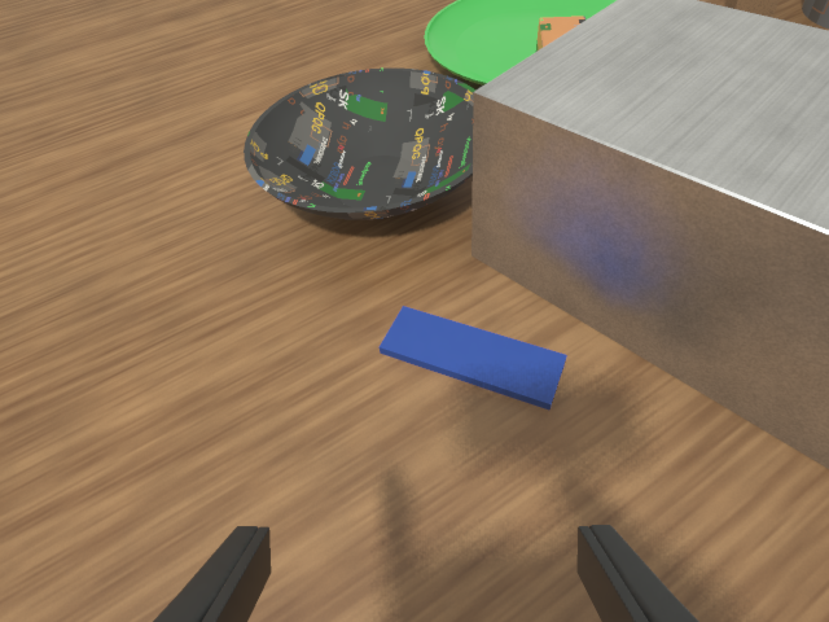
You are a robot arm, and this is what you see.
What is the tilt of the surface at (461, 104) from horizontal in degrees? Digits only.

51

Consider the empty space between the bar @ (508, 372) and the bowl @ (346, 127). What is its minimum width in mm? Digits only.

49

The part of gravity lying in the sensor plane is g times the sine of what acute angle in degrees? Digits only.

40

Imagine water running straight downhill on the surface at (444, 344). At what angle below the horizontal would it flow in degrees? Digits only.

0

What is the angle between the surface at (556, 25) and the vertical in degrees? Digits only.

90

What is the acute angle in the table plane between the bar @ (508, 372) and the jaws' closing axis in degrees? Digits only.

24

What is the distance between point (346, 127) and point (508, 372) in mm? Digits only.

221

